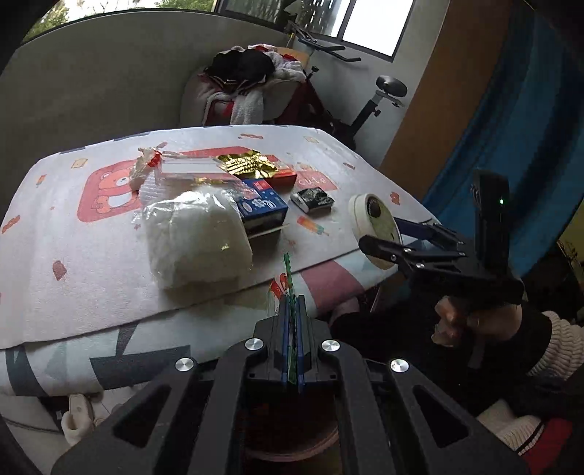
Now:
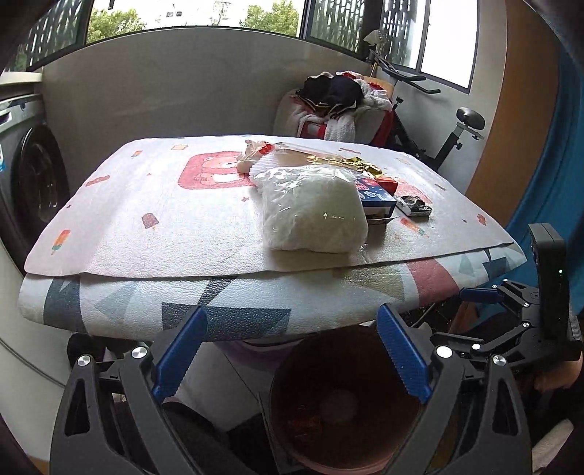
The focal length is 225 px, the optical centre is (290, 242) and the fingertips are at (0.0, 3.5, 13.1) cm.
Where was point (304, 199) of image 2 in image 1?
[180, 240]
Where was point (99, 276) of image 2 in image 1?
[35, 343]
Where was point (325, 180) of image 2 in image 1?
[199, 214]
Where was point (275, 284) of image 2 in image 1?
[173, 323]
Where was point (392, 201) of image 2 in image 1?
[282, 208]
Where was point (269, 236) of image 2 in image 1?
[156, 278]
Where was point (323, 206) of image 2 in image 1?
[199, 244]
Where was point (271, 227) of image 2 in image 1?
[156, 270]
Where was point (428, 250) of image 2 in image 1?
[326, 251]
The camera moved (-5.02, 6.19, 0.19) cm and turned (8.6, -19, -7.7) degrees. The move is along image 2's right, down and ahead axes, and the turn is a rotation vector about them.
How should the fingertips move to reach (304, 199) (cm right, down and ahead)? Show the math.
In image 1: (180, 240)
Lens distortion: small
Corrected for the turn = (180, 240) rotated by (-8.6, 19, 7.7) degrees = (261, 264)
Disparity in y = 264 - 199 = 65 px
Pixels from centre = 264 - 242 = 22 px
Depth = (focal length · move down - pixels from centre · move ahead) / disparity = (225 · 6.19 - 22 · 0.19) / 65 = (1392.75 - 4.18) / 65 = 1388.57 / 65 = 21.4 cm
Right of the camera = (x - centre x) · depth / focal length = (304 - 290) · 21.4 / 225 = 1.3 cm
Down from the camera = (y - centre y) · depth / focal length = (199 - 242) · 21.4 / 225 = -4.1 cm
Offset = (right, down, depth) - fingertips = (1.3, -4.1, 21.4) - (0.0, 3.5, 13.1) = (1.3, -7.6, 8.3) cm
Between the fingers? no
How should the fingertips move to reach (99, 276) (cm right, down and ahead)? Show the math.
In image 1: (35, 343)
Lens distortion: too large to triangulate
Depth by eye ≈ 17.9 cm
Right of the camera ≈ -21.2 cm
Down from the camera ≈ 3.7 cm
Offset = (right, down, depth) - fingertips = (-21.2, 3.7, 17.9) - (0.0, 3.5, 13.1) = (-21.2, 0.2, 4.8) cm
Between the fingers? no
